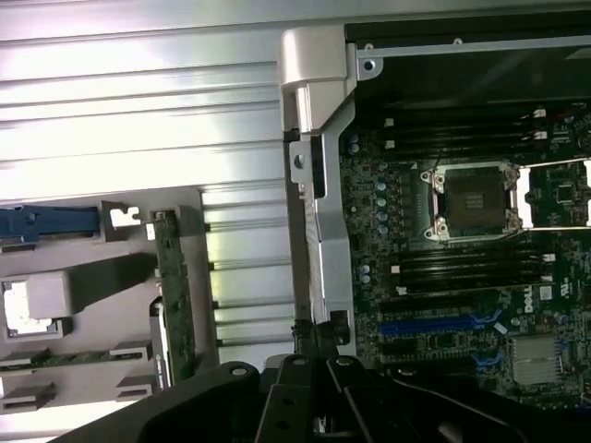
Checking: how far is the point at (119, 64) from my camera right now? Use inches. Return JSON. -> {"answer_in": 14.2}
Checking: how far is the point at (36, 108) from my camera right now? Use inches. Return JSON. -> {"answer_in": 14.4}
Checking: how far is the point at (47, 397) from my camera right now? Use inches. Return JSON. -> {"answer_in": 14.1}
